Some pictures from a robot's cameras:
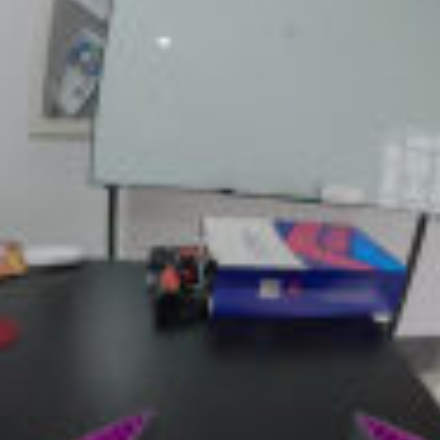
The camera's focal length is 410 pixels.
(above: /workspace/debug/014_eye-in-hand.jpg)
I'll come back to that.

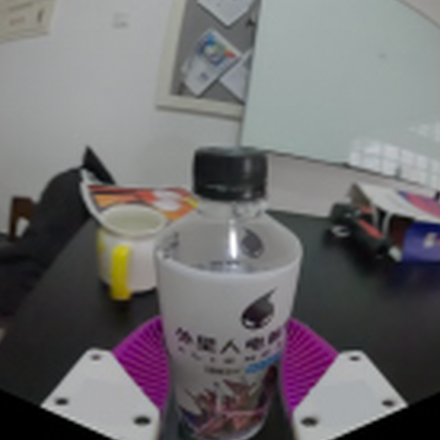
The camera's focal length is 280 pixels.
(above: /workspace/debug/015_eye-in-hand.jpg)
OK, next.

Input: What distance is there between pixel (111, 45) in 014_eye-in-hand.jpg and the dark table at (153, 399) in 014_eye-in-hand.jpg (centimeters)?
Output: 99.8
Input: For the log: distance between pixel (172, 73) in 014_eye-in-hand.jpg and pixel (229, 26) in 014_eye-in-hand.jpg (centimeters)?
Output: 22.1
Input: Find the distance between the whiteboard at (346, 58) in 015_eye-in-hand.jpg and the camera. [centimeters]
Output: 86.0
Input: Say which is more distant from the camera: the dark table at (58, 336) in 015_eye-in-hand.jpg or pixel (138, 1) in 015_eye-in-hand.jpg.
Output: pixel (138, 1) in 015_eye-in-hand.jpg
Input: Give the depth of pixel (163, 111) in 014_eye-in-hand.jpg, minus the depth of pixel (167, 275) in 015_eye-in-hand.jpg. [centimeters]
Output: 107.5
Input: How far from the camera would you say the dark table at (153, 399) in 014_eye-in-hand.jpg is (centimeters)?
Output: 52.8
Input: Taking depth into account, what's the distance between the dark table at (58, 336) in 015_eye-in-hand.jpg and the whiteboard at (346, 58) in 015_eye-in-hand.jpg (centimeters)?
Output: 116.5
